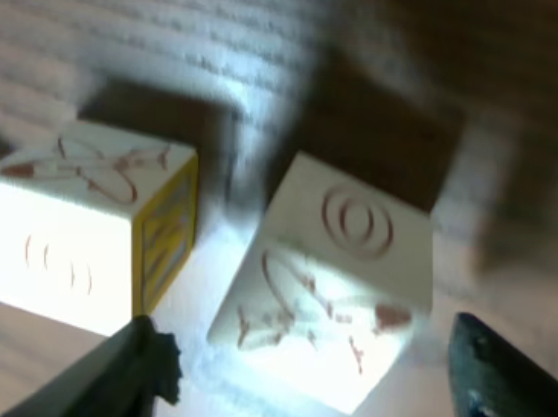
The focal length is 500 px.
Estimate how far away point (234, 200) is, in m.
0.112
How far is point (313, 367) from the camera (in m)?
0.087
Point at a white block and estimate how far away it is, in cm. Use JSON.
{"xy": [86, 197], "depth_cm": 8.6}
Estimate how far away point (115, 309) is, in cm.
9.3
